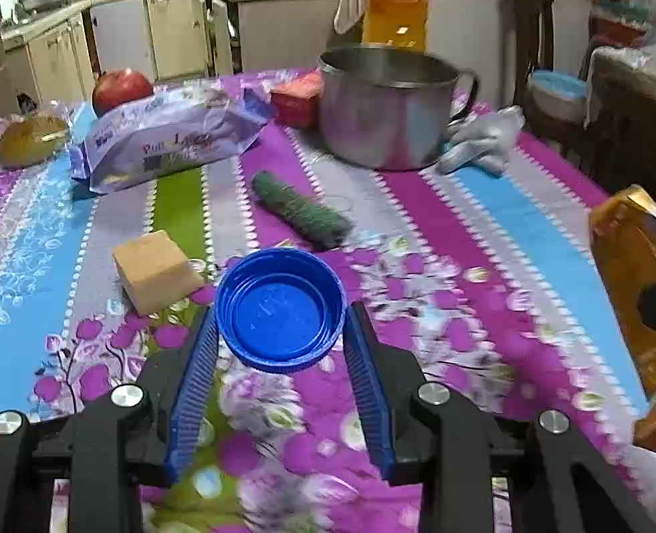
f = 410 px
Tell me the distance from the viewpoint to the spot at pixel [380, 322].

244 mm

Distance of the spot at pixel [380, 322] relative to the spot at pixel [532, 100]?

1475 mm

If I drew a straight line from the spot at pixel [416, 344] to the spot at pixel [556, 461], how long would it be?

172 mm

